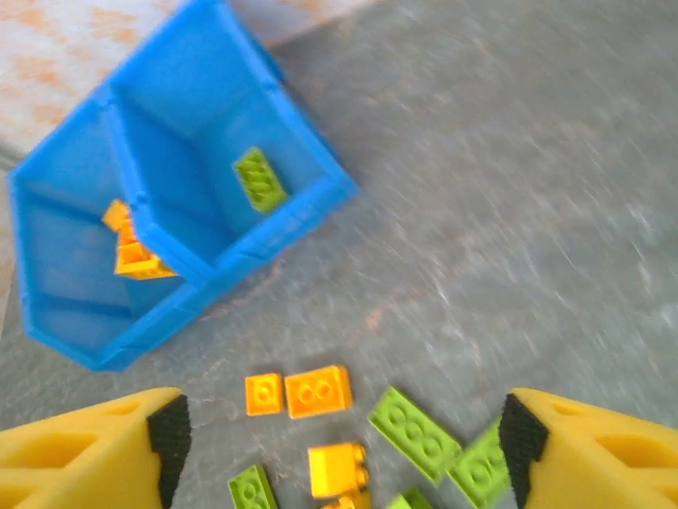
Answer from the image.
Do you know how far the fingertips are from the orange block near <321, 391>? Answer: I'd put it at 247 millimeters.
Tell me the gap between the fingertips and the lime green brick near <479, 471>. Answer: Close to 234 millimeters.
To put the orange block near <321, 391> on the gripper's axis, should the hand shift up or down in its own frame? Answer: In the tool frame, pointing straight at the orange block near <321, 391> requires the gripper to move down.
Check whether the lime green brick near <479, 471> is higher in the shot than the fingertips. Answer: No.
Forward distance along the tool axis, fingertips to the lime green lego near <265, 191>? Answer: Approx. 325 millimeters.
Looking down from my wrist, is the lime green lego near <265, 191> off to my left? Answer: Yes
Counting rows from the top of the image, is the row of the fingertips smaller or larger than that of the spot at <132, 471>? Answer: The row number is smaller for the fingertips.
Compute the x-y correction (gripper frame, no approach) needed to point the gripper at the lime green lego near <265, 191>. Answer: In gripper coordinates, pointing the fingers straight at the lime green lego near <265, 191> calls for a shift of 77 millimeters to the left and 54 millimeters down.
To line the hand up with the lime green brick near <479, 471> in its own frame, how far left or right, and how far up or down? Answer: The gripper should go 91 millimeters to the right and 182 millimeters down.
